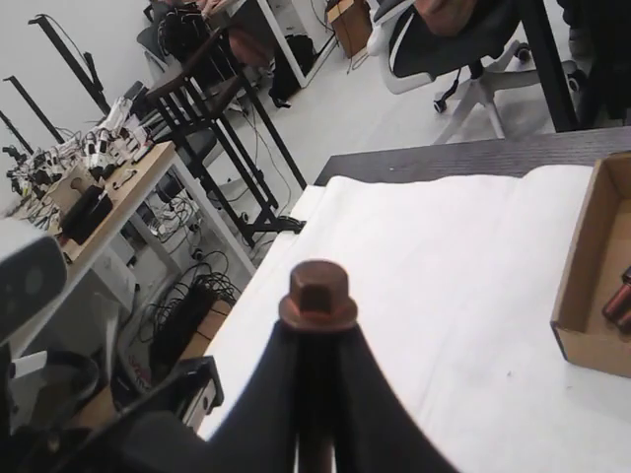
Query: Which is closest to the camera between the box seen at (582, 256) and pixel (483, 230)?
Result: The box seen at (582, 256).
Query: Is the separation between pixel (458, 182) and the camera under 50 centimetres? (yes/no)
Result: No.
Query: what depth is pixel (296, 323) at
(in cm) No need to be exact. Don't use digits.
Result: Eleven centimetres.
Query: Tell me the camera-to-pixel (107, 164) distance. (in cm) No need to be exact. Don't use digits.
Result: One hundred seventy centimetres.
